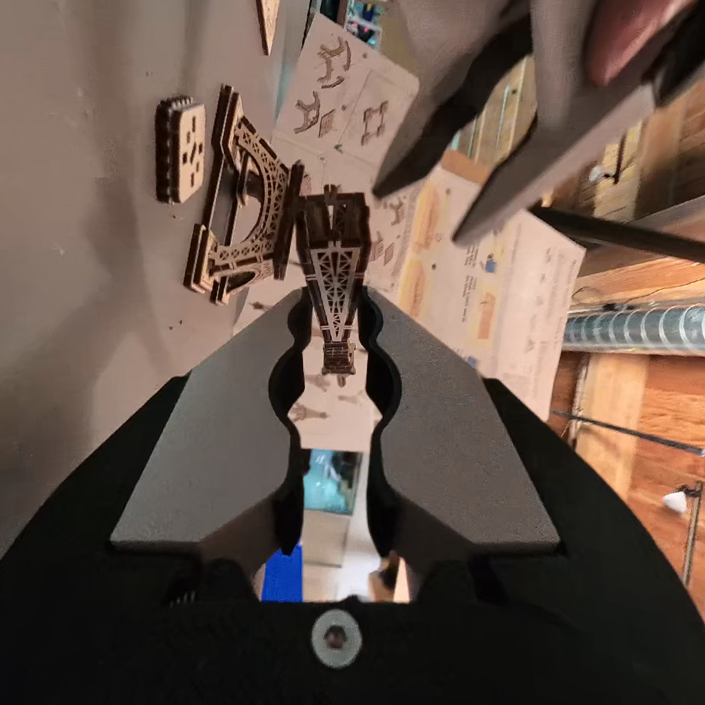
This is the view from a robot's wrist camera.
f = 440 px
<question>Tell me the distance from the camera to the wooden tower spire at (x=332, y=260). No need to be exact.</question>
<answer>12 cm</answer>
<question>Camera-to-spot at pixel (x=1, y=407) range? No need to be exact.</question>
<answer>7 cm</answer>
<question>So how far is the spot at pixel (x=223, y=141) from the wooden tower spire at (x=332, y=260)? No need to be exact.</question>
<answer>10 cm</answer>
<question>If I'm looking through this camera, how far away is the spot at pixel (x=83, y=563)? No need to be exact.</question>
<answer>6 cm</answer>
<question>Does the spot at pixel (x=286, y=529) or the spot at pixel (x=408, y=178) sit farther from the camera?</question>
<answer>the spot at pixel (x=408, y=178)</answer>
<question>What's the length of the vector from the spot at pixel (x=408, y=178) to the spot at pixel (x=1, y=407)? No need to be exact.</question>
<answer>15 cm</answer>
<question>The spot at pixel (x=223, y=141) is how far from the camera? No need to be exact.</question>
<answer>18 cm</answer>
